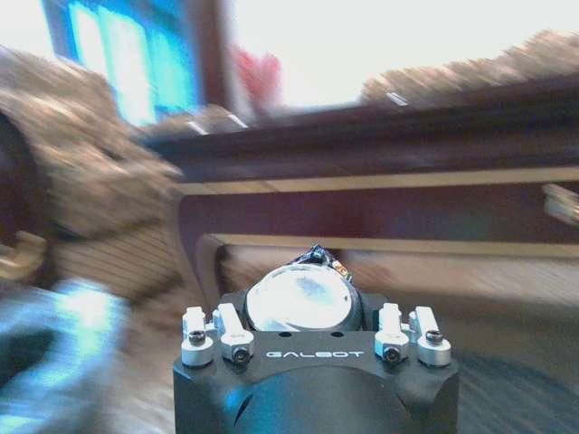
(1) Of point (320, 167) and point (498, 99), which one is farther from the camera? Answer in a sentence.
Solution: The more distant is point (320, 167).
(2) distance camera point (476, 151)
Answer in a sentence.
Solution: The depth is 40.8 cm.
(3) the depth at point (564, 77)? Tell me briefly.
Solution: 34.8 cm from the camera.
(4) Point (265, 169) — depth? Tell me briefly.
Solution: 54.0 cm.
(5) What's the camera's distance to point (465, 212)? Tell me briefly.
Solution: About 43.7 cm.
